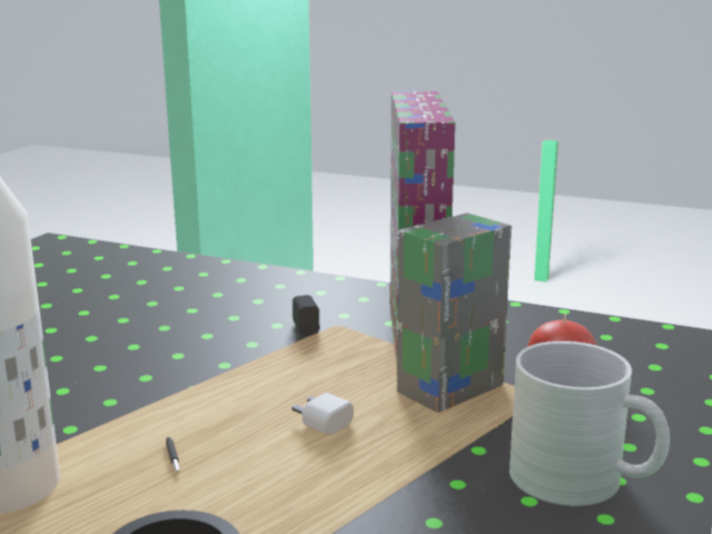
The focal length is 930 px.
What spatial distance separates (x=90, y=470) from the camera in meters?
0.795

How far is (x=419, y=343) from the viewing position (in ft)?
2.921

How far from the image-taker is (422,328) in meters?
0.883

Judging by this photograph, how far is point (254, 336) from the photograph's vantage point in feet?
3.505

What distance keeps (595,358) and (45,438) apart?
1.515 ft

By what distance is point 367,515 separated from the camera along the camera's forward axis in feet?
2.409

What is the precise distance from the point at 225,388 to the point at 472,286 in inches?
10.72

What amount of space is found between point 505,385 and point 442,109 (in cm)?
29.0

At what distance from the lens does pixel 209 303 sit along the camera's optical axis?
1.168 meters

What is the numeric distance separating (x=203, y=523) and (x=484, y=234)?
383 millimetres

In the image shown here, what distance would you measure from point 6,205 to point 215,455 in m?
0.287

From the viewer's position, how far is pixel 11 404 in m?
0.711

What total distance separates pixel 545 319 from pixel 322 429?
1.248 ft

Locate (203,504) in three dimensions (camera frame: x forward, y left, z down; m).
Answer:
(0.747, 0.124, 0.192)

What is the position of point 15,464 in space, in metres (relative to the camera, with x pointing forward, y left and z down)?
(0.726, 0.270, 0.157)

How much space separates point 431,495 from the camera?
761mm

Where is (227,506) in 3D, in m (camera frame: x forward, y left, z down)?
(0.744, 0.104, 0.193)

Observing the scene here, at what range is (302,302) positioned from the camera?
1073 mm
